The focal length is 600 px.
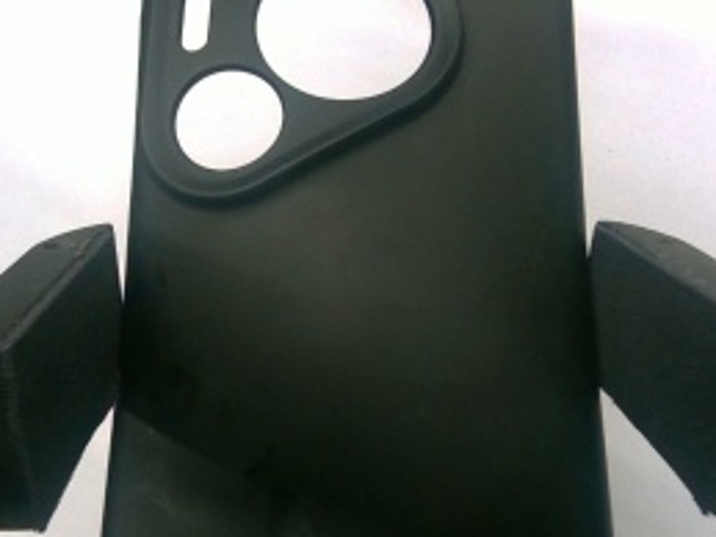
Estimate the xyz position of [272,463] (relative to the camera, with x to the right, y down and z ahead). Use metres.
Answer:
(-0.011, 0.026, 0.079)

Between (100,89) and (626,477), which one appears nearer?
(626,477)

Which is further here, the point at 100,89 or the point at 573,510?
the point at 100,89

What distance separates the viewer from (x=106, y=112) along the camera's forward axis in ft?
0.831

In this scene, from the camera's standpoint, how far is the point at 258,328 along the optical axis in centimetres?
8.2

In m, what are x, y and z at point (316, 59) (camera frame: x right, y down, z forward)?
(-0.017, -0.081, 0.234)

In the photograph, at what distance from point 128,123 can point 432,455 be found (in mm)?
217

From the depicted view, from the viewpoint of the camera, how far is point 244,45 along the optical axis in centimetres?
9.3

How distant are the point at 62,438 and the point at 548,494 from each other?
0.204ft

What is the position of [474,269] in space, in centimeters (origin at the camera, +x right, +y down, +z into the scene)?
(1.6, 0.0, 8.5)

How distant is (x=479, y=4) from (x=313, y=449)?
0.071m

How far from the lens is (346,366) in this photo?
8.1 cm

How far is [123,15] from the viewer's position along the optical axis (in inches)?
10.79

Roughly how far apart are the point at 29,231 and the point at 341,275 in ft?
0.677

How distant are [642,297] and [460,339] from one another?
0.081 ft

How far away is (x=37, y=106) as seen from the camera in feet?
0.874

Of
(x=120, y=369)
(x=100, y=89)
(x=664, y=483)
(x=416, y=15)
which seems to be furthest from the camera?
(x=100, y=89)

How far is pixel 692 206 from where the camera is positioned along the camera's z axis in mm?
179

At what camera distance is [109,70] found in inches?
10.35

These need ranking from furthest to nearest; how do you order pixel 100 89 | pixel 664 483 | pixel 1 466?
pixel 100 89
pixel 664 483
pixel 1 466

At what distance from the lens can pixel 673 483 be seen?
15.4cm

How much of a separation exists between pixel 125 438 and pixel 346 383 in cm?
3.1
